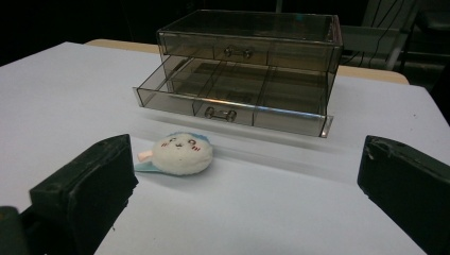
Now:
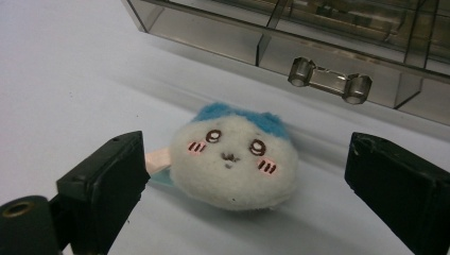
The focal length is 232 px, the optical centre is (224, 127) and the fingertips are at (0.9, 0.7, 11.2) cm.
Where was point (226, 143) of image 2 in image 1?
[178, 140]
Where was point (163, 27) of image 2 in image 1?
[153, 102]
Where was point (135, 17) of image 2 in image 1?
[139, 99]
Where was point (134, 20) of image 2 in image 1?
[138, 101]
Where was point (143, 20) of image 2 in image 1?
[143, 100]
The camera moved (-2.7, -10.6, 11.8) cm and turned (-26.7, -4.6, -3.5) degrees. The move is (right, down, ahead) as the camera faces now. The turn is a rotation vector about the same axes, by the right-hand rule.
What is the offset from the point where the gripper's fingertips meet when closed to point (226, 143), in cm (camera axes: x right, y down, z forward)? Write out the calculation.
Same point in image 1: (178, 140)
Lens distortion: small
Without the rotation = (178, 140) rotated by (26.7, 4.6, 3.5) degrees = (197, 24)
Parallax in y = 24 - 143 = -119 px
Pixels from centre = 24 - 127 = -103 px
Depth = (focal length · move down - pixels from centre · move ahead) / parallax = (232 · (-10.6) - (-103) · 11.8) / (-119) = (-2459.2 - (-1215.4)) / (-119) = -1243.8 / (-119) = 10.5 cm
Right of the camera = (x - centre x) · depth / focal length = (226 - 224) · 10.5 / 232 = 0.1 cm
Down from the camera = (y - centre y) · depth / focal length = (143 - 127) · 10.5 / 232 = 0.7 cm
Offset = (right, down, depth) - fingertips = (0.1, 0.7, 10.5) - (0.9, 0.7, 11.2) = (-0.8, 0.0, -0.7) cm
Between the fingers? yes
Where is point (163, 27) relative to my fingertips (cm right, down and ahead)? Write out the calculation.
Same point in image 1: (153, 102)
Lens distortion: small
Without the rotation = (153, 102) rotated by (26.7, 4.6, 3.5) degrees = (168, -25)
Parallax in y = -25 - 27 = -52 px
Pixels from centre = -25 - 127 = -152 px
Depth = (focal length · move down - pixels from centre · move ahead) / parallax = (232 · (-10.6) - (-152) · 11.8) / (-52) = (-2459.2 - (-1793.6)) / (-52) = -665.6 / (-52) = 12.8 cm
Right of the camera = (x - centre x) · depth / focal length = (163 - 224) · 12.8 / 232 = -3.4 cm
Down from the camera = (y - centre y) · depth / focal length = (27 - 127) · 12.8 / 232 = -5.5 cm
Offset = (right, down, depth) - fingertips = (-3.4, -5.5, 12.8) - (0.9, 0.7, 11.2) = (-4.3, -6.2, 1.6) cm
Between the fingers? no
